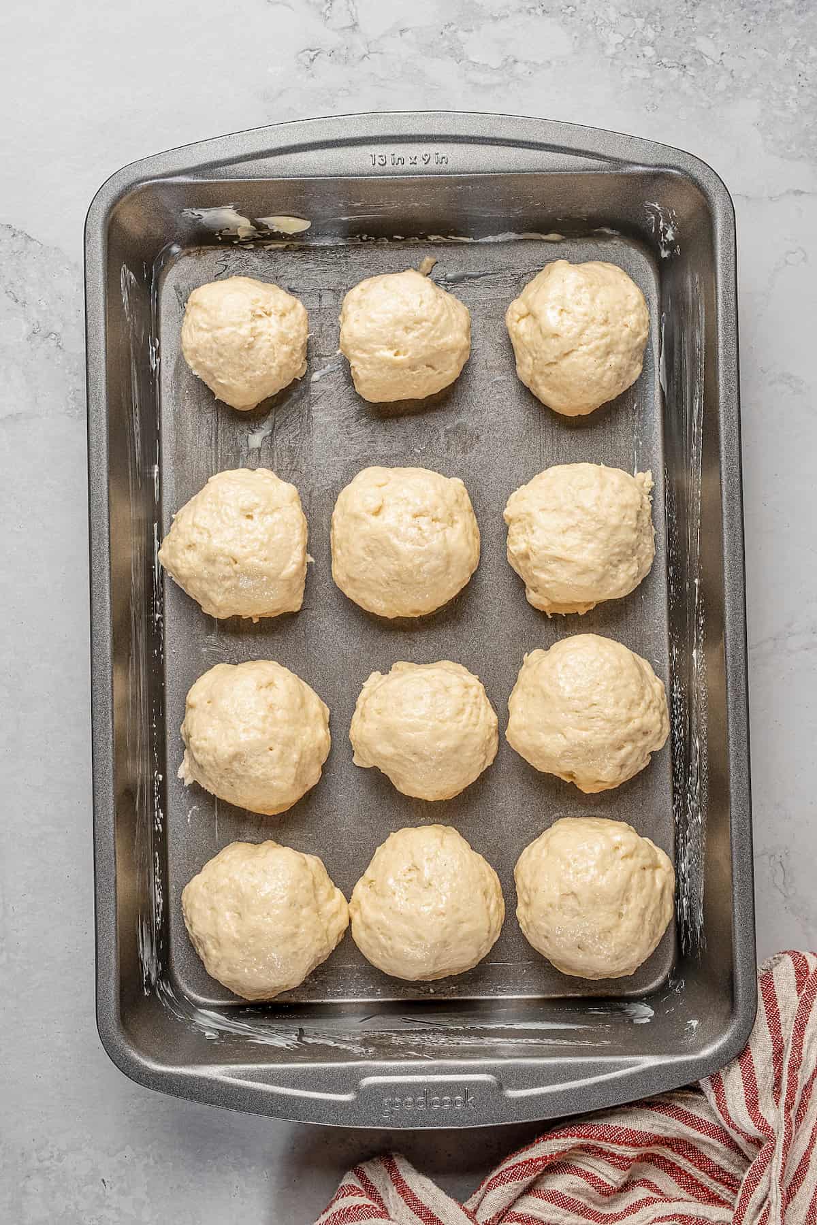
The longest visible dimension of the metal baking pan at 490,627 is 415 millimetres.
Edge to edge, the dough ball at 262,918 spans 66 millimetres.
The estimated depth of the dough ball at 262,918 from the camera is 569 millimetres.
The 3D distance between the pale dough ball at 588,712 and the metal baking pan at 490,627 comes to 59 millimetres.
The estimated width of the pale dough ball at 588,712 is 64 millimetres.
